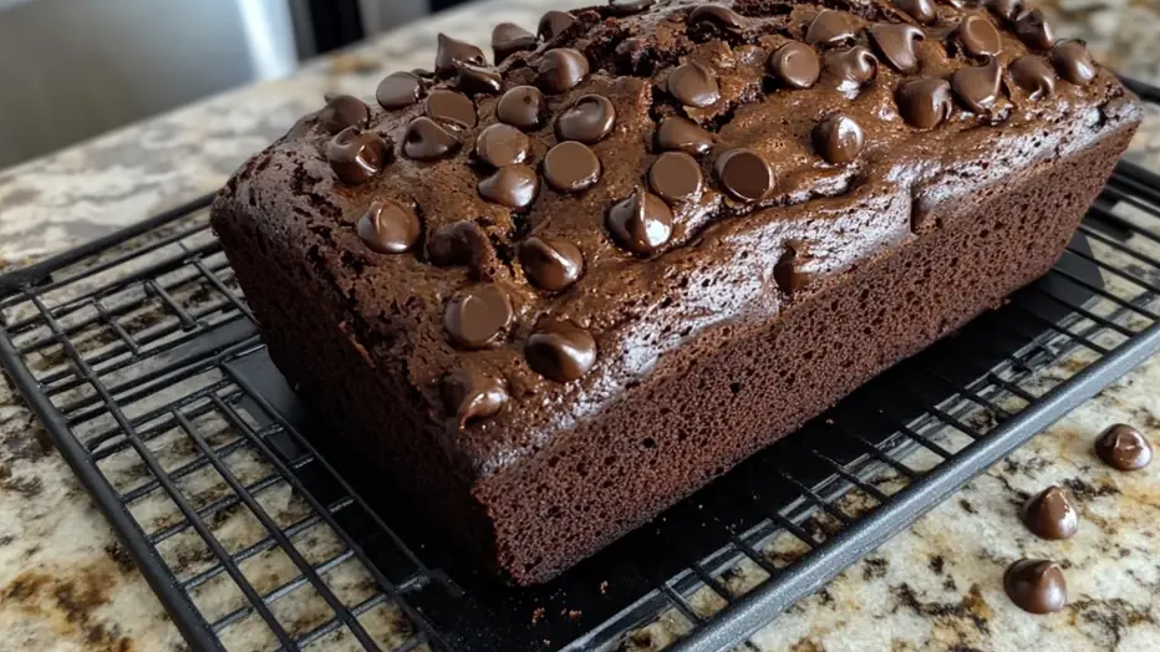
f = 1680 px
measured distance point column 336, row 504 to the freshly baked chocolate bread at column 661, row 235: 9.3 cm
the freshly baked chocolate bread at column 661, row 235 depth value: 35.1 cm
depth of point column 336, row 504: 36.6 cm
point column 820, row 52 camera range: 39.3 cm
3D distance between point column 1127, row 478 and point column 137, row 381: 23.0 cm
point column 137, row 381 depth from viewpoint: 39.6 cm
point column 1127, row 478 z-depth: 38.2 cm
